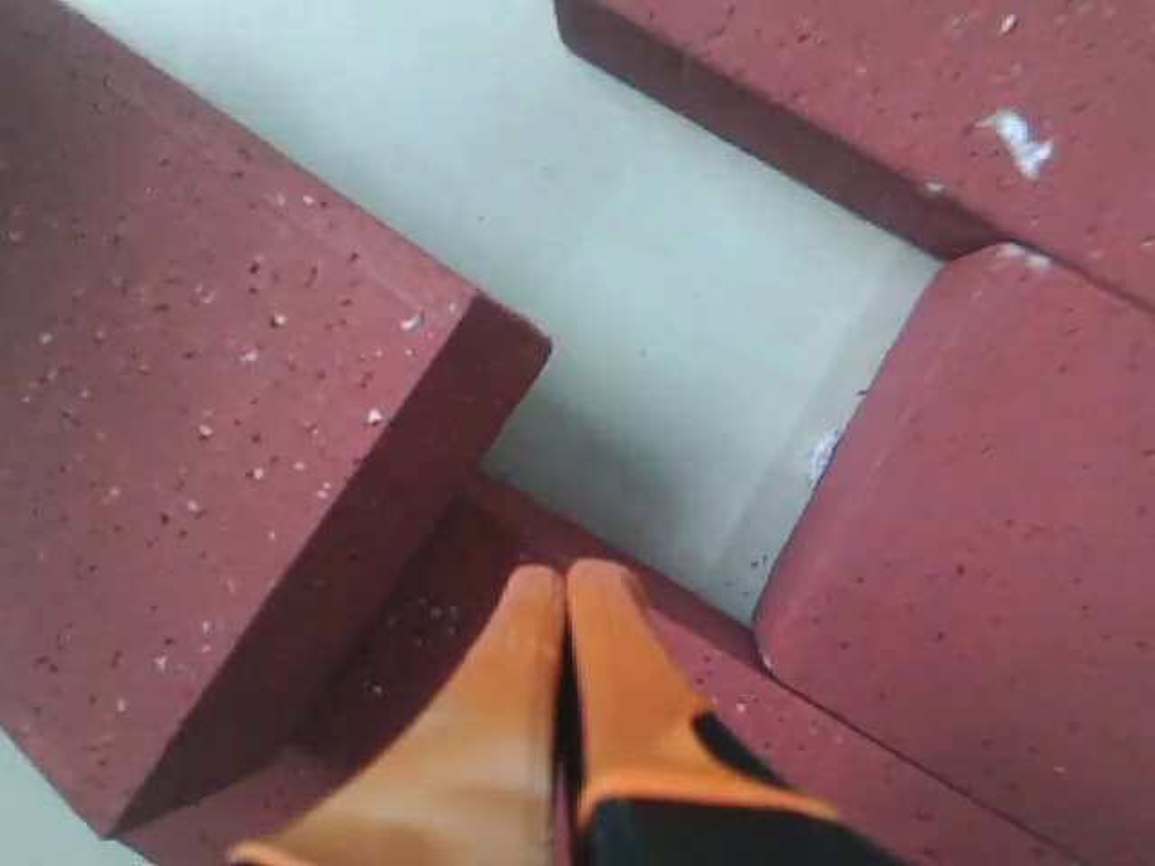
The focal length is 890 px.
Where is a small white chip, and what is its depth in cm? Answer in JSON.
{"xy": [1015, 136], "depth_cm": 20.7}
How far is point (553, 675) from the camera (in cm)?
8.8
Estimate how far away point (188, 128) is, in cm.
16.6
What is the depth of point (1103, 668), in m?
0.21
